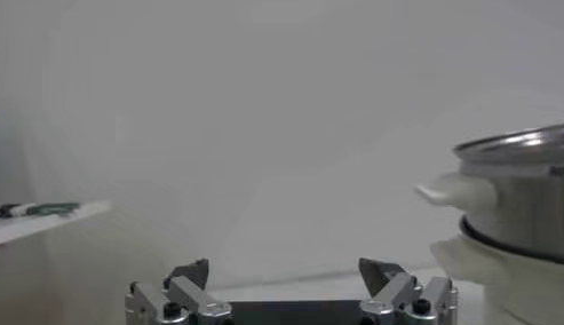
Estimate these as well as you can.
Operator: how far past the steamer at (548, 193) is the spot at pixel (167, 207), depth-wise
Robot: Close to 47.2 cm.
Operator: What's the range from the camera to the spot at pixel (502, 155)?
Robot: Roughly 26.1 cm.
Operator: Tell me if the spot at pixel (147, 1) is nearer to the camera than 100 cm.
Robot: yes
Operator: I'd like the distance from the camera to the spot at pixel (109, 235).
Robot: Maybe 72.3 cm.
